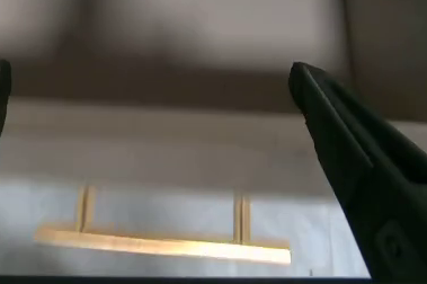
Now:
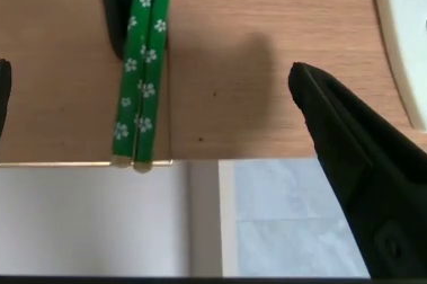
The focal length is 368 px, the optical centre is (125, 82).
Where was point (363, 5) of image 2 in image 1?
out of view
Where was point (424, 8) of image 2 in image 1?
out of view
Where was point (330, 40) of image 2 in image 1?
out of view
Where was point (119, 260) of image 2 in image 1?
out of view
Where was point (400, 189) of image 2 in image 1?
on the gripper
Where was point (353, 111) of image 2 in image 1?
on the gripper
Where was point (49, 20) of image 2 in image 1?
out of view
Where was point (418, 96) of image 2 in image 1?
out of view
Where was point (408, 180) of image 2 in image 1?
on the gripper
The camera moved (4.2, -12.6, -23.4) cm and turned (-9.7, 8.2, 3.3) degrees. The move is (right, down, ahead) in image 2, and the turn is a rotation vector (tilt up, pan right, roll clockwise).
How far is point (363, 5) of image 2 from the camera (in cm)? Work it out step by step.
Match in image 1: out of view, so can't triangulate
Depth by eye ≈ 15.9 cm
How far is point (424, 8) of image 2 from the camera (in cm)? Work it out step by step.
Match in image 1: out of view, so can't triangulate
Depth by eye ≈ 15.4 cm
